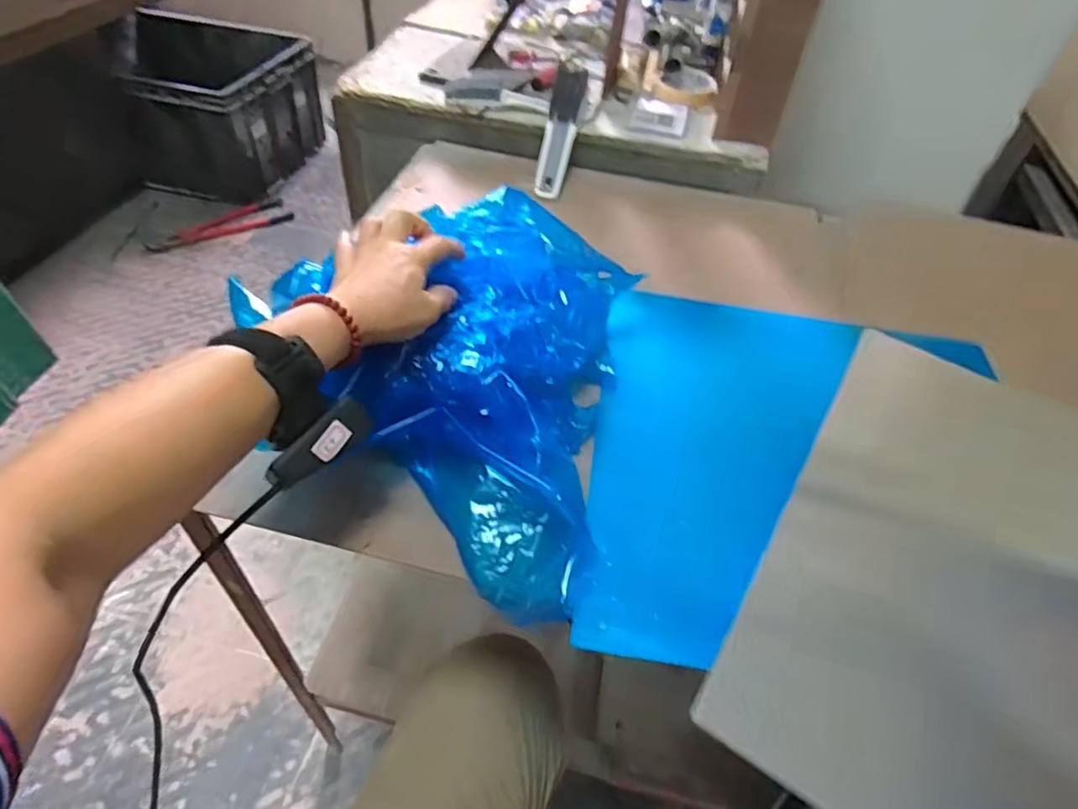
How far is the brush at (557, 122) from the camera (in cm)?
82.7
